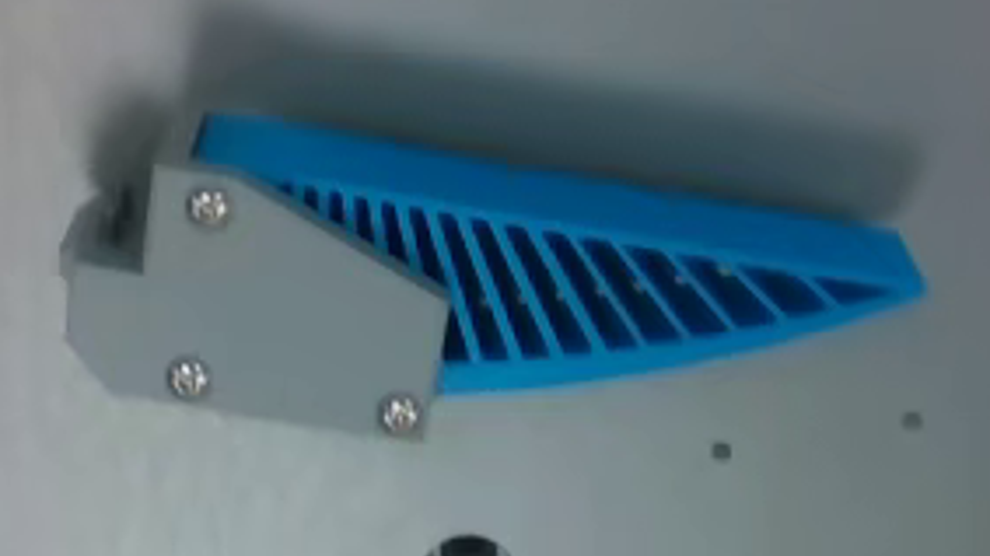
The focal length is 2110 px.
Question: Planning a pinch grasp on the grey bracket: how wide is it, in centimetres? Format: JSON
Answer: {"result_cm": 3.8}

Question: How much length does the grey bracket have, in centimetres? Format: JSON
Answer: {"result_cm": 6.1}

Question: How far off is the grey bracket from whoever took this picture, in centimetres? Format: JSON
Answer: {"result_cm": 34.5}

